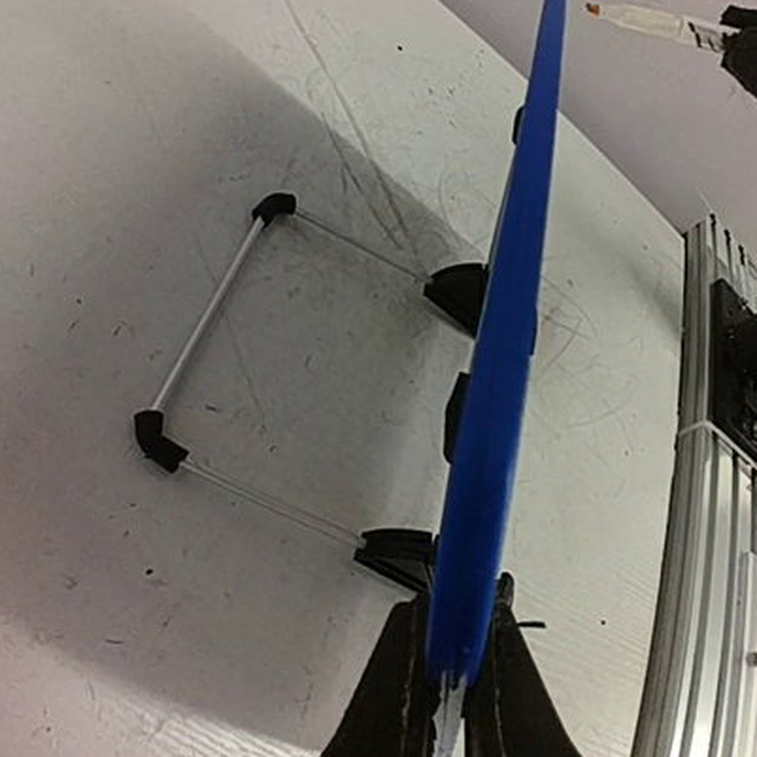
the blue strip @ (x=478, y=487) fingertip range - 1.8 in
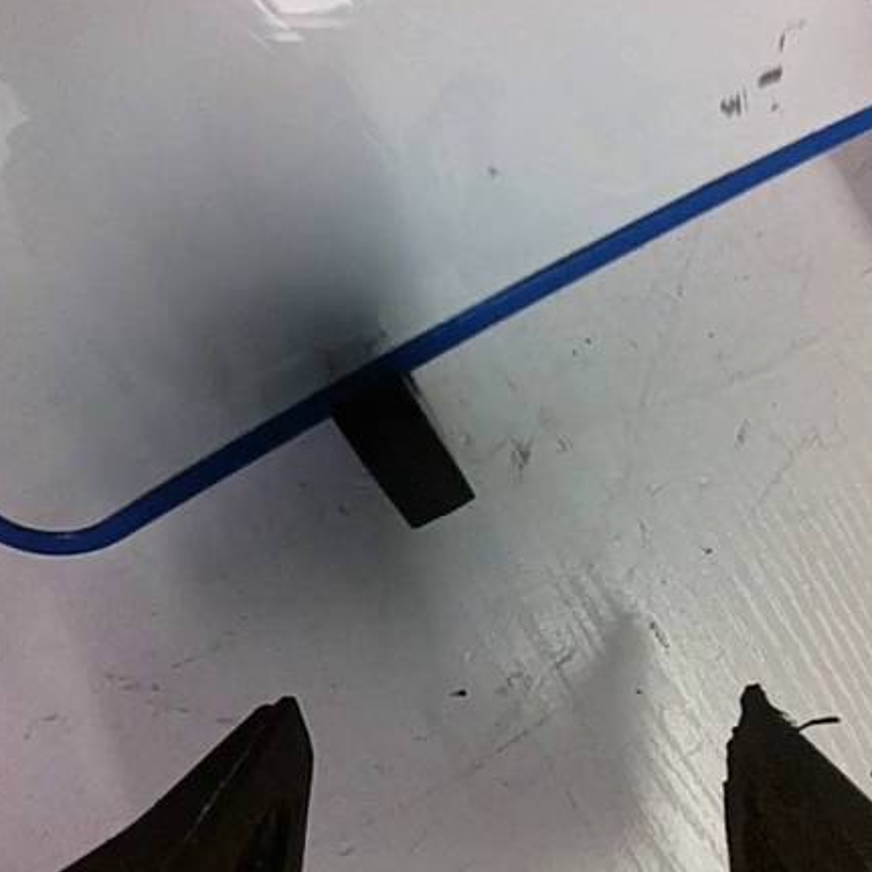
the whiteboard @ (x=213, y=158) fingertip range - 3.6 in
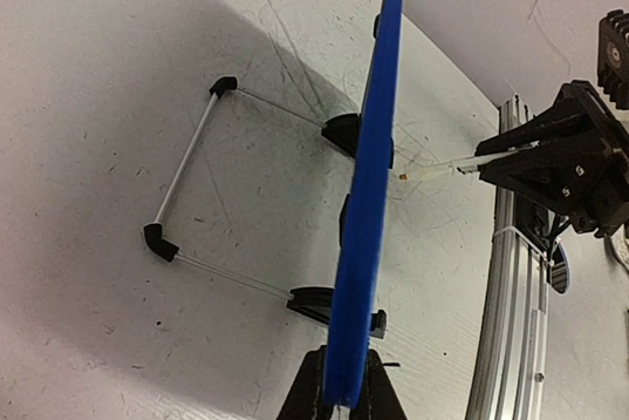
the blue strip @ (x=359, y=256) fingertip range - 2.0 in
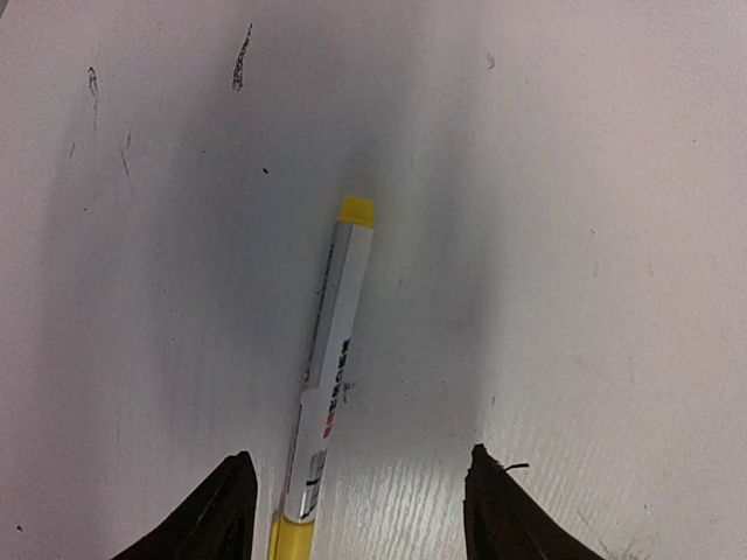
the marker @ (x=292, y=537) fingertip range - 1.9 in
